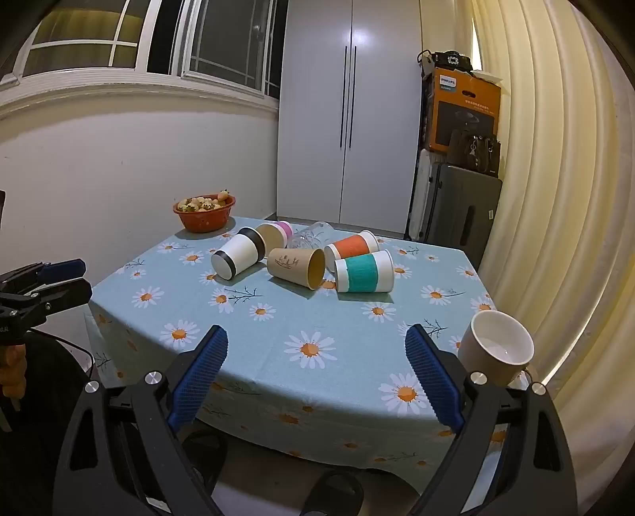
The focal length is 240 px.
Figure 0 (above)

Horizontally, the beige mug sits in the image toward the right.
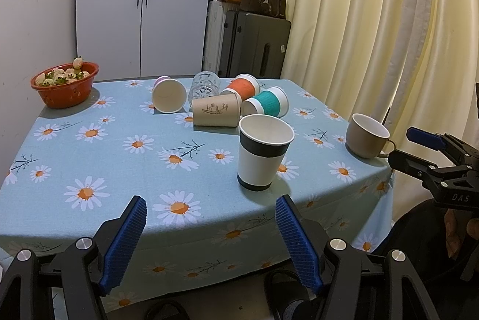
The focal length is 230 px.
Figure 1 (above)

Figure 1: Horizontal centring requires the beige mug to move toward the left.
